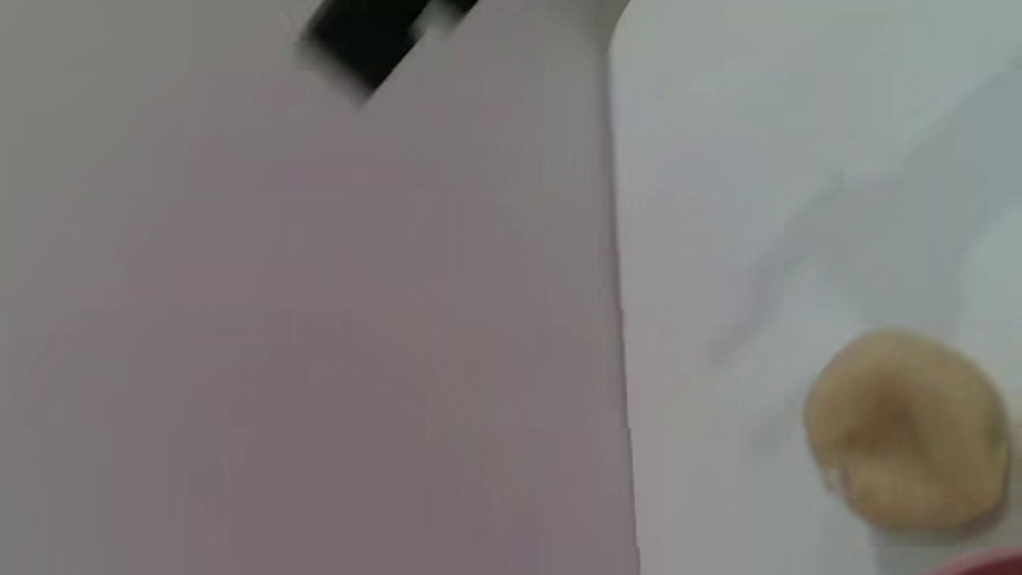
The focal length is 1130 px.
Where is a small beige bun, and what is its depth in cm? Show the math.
Position in the image: (911, 428)
Edge pixels: (907, 330), (907, 533)
Size in the image = 533 − 330 = 203 px
Real size ≈ 5.9 cm
Depth = focal length × real size ÷ size in the image = 1130 × 5.9 ÷ 203 = 32.8 cm
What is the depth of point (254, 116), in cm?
45.9
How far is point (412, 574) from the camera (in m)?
0.407
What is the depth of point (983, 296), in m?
0.360
